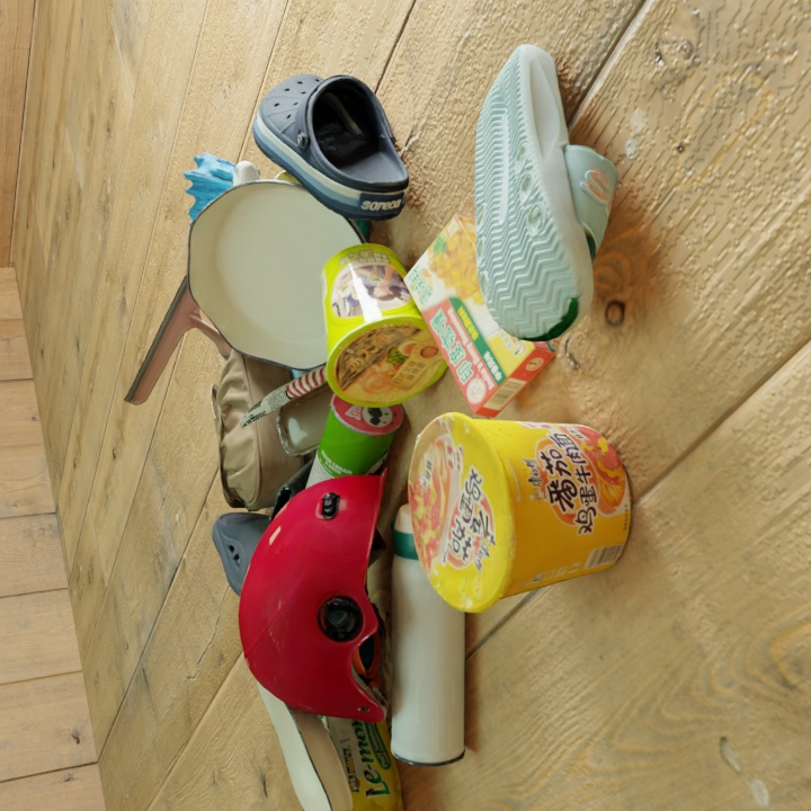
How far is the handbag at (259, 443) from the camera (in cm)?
125.9
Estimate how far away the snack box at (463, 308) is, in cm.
82.9
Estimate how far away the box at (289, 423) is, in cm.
109.7
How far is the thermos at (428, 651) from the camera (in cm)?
91.7
